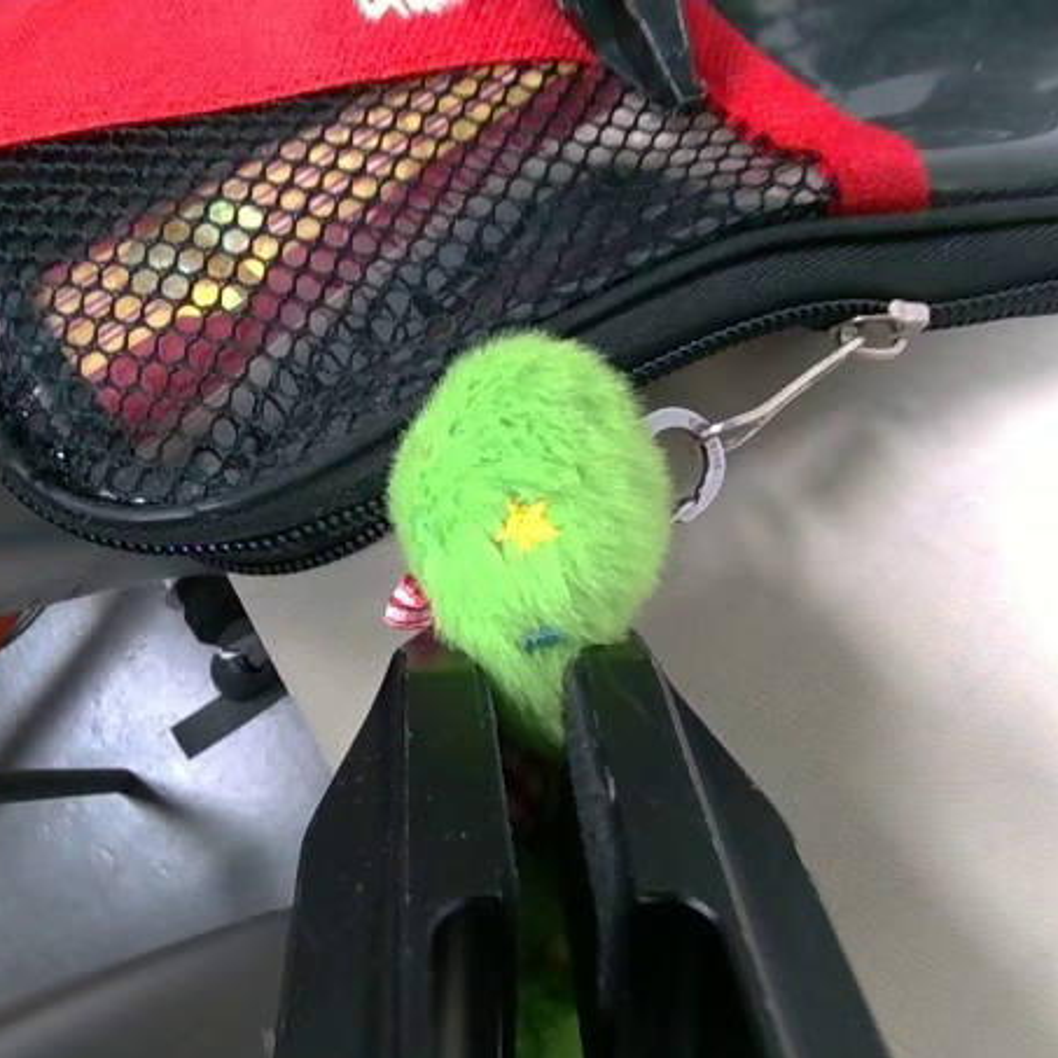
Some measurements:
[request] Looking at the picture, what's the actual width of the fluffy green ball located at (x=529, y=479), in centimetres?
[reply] Looks like 2.7 cm.
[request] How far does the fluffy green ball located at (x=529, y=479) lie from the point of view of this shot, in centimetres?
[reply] About 8.2 cm from the camera.
